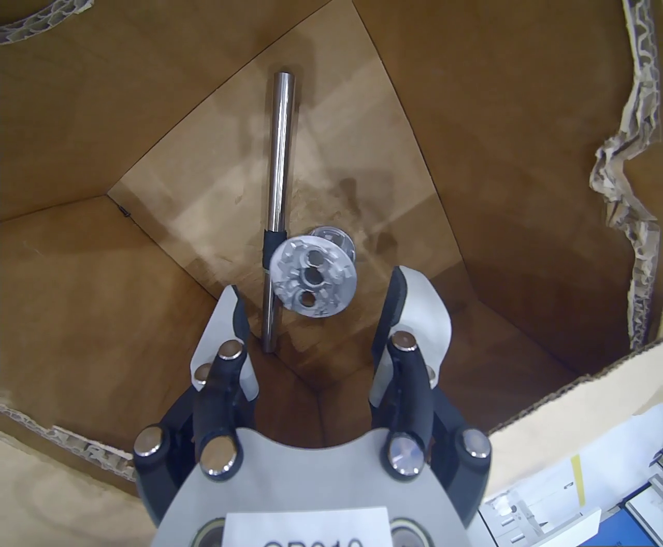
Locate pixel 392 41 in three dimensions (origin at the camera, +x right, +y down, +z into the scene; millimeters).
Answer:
(41, -135, 134)

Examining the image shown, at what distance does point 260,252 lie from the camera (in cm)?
21.3

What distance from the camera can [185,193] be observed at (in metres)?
0.184

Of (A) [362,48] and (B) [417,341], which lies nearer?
(B) [417,341]

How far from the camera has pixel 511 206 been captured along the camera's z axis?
0.427ft

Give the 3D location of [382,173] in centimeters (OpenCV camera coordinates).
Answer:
(4.7, -7.8, 19.4)

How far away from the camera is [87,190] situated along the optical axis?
15.0 cm

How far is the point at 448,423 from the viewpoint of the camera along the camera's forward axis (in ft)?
0.241

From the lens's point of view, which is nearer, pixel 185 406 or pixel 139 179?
pixel 185 406

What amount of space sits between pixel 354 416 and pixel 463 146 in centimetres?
23.9

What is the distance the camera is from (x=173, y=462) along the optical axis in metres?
0.069

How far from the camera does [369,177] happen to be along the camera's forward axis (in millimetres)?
194

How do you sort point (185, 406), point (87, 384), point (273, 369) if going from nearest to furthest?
point (185, 406)
point (87, 384)
point (273, 369)

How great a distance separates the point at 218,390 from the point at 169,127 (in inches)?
6.56

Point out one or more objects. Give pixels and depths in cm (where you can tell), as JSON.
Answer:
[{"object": "rod", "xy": [280, 156], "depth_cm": 16.5}, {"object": "disc", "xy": [313, 282]}]

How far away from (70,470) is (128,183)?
0.557 ft

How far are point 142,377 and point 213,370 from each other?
0.082 meters

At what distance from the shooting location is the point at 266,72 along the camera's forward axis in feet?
0.502
